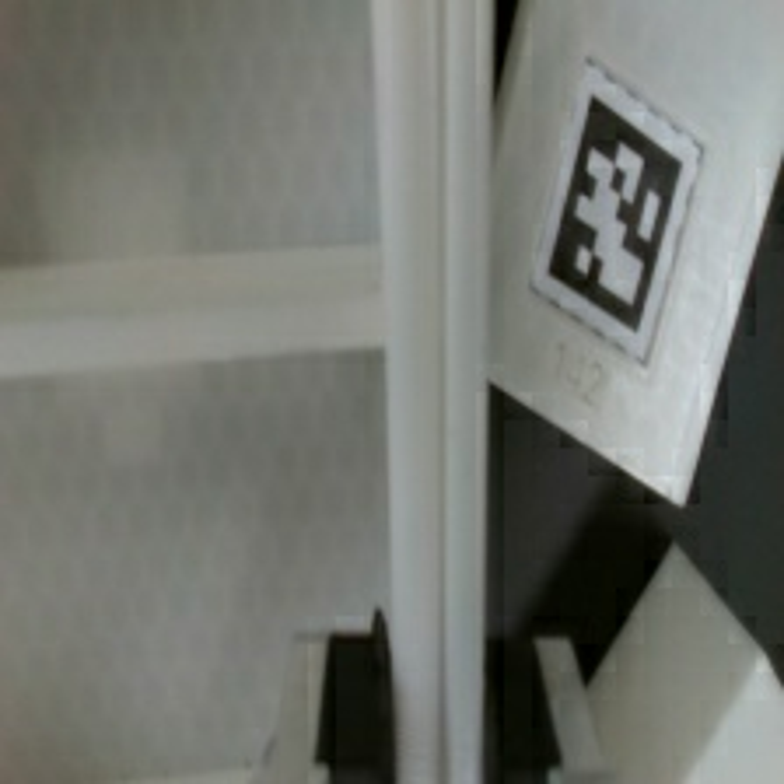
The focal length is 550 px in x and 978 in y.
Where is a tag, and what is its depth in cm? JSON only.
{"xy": [642, 145], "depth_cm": 11.5}
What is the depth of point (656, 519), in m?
0.127
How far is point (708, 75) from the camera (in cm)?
11.4
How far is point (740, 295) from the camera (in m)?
0.120
